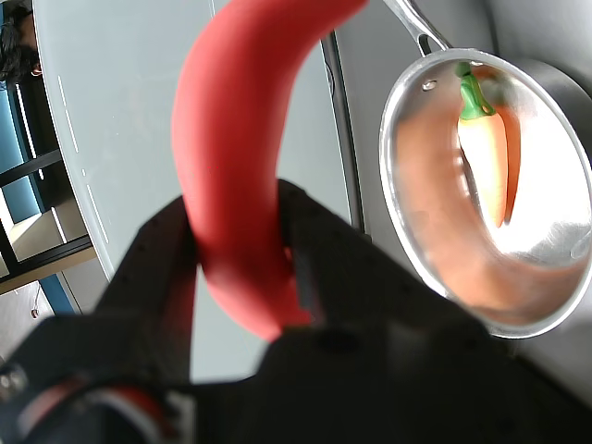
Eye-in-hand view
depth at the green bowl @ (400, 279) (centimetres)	No green bowl in this image
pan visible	Yes
